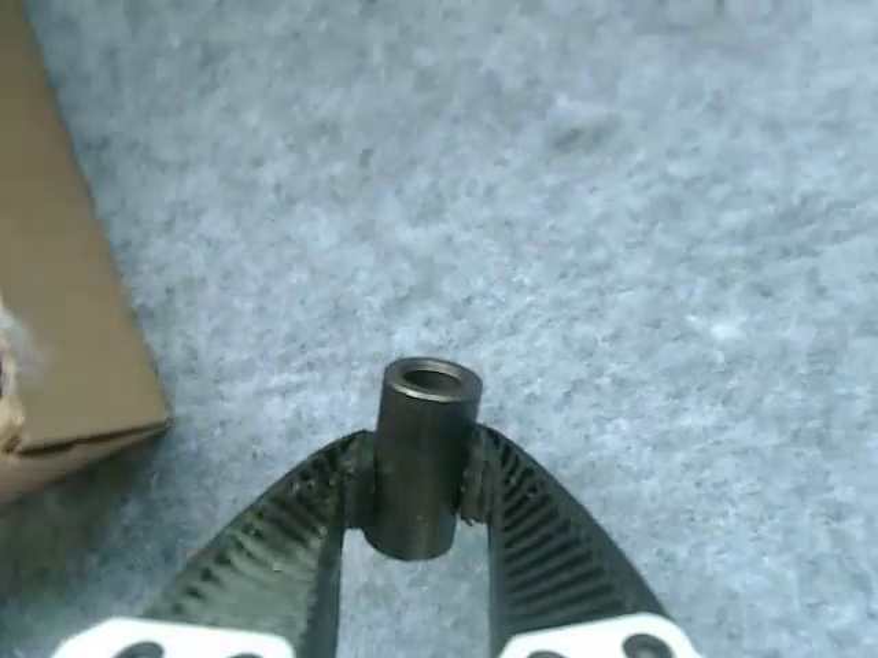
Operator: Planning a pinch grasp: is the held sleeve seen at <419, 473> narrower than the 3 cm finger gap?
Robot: yes
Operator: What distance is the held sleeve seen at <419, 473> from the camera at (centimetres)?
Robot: 11.0 cm
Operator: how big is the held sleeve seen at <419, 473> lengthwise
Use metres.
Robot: 0.038 m
